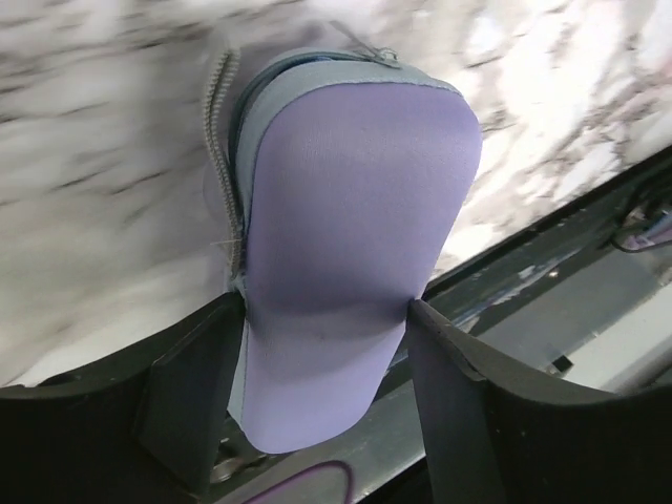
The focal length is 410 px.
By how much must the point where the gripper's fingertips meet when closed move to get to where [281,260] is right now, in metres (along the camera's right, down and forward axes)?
(-0.009, -0.018, -0.036)

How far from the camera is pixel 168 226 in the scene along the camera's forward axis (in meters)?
0.142

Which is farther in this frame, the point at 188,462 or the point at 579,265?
the point at 579,265

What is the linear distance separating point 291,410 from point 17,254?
4.32 inches

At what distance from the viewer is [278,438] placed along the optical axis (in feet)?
0.594

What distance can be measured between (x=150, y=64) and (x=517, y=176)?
0.208 meters

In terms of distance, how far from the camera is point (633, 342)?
94.3cm

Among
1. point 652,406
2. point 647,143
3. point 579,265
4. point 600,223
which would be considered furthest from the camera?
point 579,265

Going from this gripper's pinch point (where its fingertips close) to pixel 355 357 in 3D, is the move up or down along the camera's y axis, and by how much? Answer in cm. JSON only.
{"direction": "down", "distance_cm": 1.9}

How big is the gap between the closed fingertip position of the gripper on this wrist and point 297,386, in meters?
0.033

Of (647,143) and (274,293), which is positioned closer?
(274,293)

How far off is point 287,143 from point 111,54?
51mm

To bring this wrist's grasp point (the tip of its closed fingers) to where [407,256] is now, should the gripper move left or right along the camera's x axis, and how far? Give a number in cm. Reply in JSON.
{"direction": "right", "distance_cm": 2.7}

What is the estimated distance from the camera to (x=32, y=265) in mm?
126

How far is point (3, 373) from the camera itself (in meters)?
0.148

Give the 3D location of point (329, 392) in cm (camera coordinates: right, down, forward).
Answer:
(-0.4, 5.5, 16.7)

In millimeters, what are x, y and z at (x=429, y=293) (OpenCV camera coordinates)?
(67, 27, 301)

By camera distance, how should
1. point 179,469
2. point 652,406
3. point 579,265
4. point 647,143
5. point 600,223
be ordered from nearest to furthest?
point 652,406
point 179,469
point 647,143
point 600,223
point 579,265

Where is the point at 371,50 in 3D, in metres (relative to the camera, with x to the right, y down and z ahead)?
(0.011, -0.069, 0.136)

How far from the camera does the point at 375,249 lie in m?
0.119

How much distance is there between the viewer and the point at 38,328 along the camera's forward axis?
0.142 metres

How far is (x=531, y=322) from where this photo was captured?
49.6cm

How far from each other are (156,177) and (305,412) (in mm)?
109

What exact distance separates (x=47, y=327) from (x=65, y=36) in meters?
0.100

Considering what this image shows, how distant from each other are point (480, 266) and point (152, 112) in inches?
10.40

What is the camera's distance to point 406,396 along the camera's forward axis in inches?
17.05

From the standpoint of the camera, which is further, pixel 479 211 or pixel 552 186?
pixel 552 186
